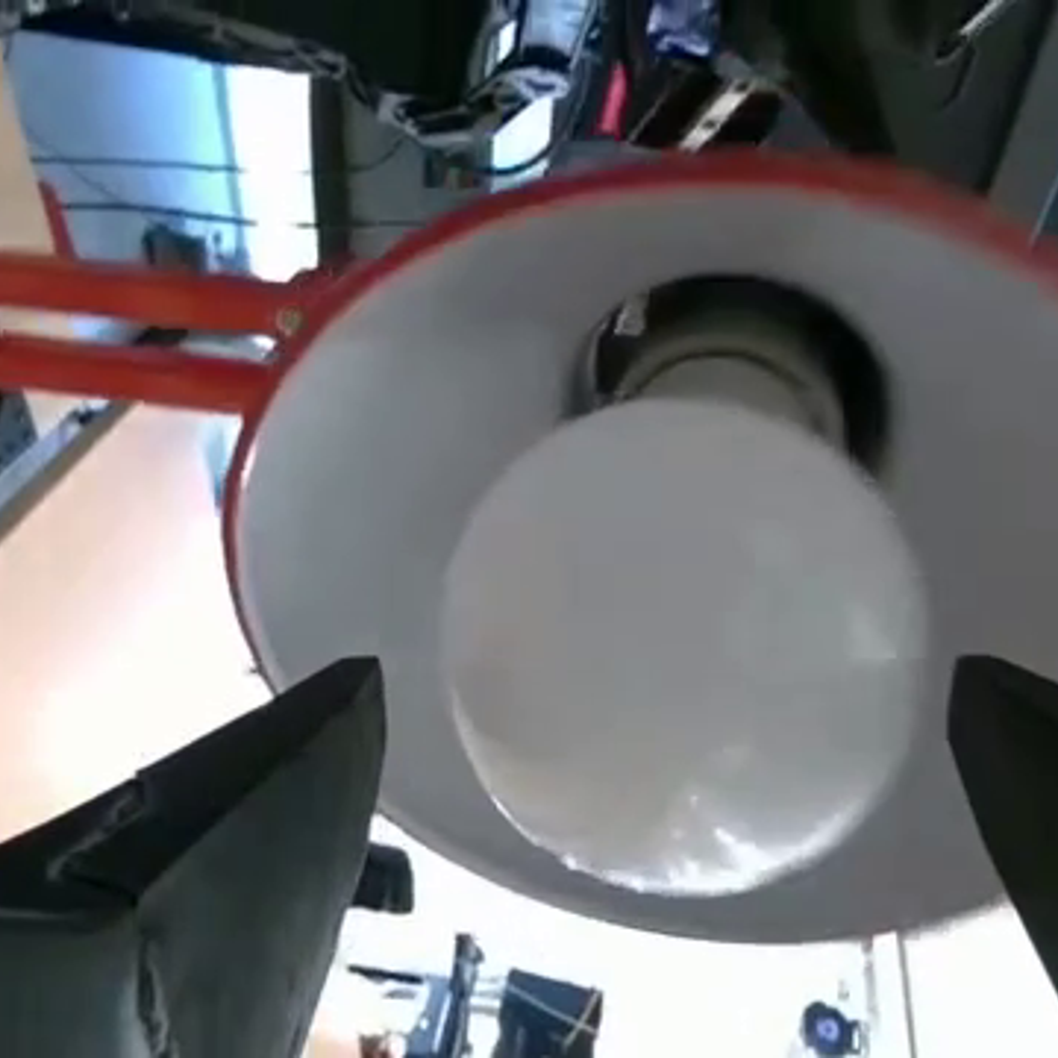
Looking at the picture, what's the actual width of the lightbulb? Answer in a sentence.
A grasp on the lightbulb requires a jaw opening of about 5.5 cm.
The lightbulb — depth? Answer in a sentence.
Along the camera's viewing axis, the lightbulb is 10.8 cm out.
